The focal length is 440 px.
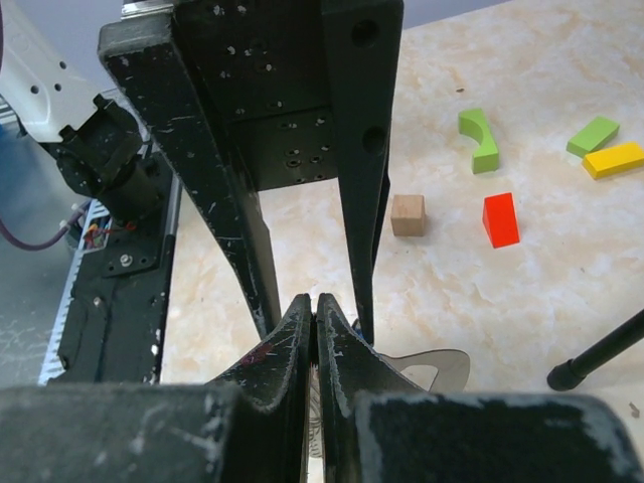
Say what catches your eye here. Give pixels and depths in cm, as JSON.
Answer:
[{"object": "curved green block", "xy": [477, 139], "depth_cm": 48.8}, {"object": "yellow block", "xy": [614, 160], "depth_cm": 41.9}, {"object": "wooden cube", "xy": [410, 213], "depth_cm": 41.8}, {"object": "red block", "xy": [499, 220], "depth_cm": 40.3}, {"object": "lime block", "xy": [595, 134], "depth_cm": 44.2}]

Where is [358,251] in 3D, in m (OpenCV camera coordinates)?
(0.013, 0.003, 0.151)

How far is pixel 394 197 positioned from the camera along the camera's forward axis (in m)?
0.433

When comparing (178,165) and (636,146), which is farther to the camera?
(636,146)

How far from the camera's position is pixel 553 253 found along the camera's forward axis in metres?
0.391

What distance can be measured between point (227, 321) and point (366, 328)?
0.954 feet

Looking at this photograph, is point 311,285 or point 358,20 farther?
point 311,285

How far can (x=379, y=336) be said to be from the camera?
1.264ft

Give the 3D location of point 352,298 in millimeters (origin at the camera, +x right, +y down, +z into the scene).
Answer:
(30, 54, 415)

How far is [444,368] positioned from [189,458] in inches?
13.95

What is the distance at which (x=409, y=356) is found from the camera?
1.207ft

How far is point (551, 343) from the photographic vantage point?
0.347 meters

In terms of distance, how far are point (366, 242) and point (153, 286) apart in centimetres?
38.6

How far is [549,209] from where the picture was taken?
0.418m

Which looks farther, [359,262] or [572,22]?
[572,22]

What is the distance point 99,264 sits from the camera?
1.674 feet

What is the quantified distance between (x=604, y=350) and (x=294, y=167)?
9.60 inches

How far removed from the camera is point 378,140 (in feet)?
0.447
